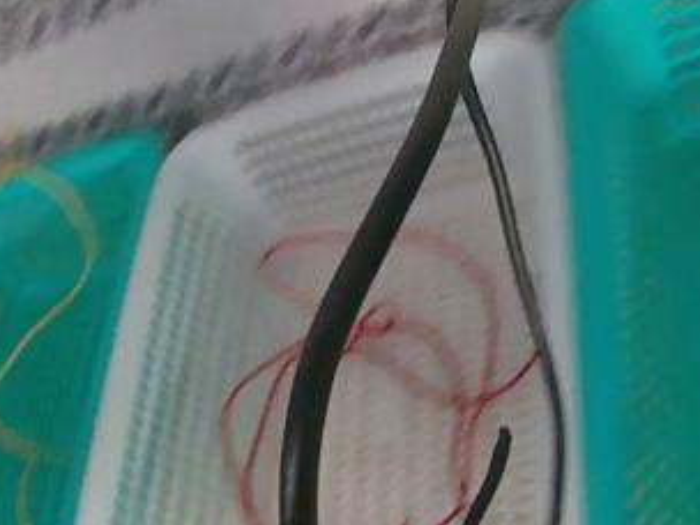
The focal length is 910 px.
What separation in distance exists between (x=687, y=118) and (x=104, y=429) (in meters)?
0.381

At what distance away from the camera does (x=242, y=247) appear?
2.067 ft

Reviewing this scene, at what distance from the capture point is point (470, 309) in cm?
55.0

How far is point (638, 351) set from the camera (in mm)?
412

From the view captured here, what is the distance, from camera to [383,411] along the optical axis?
54.0 cm

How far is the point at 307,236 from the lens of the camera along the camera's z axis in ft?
2.098

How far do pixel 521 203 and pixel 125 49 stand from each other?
297 mm

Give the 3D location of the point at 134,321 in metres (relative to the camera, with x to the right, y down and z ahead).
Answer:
(-0.131, 0.036, 0.542)

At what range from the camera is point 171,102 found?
681mm

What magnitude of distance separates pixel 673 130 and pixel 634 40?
0.064 metres

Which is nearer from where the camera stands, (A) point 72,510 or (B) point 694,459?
(B) point 694,459

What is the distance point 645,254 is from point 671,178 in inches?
3.41

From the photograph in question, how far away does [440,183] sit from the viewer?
1.957ft

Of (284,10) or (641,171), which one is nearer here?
(641,171)

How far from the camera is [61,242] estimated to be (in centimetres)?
72.9

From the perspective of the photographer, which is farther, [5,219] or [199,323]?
[5,219]

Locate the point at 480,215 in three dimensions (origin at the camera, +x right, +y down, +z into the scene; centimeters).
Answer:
(8.2, -3.0, 58.5)
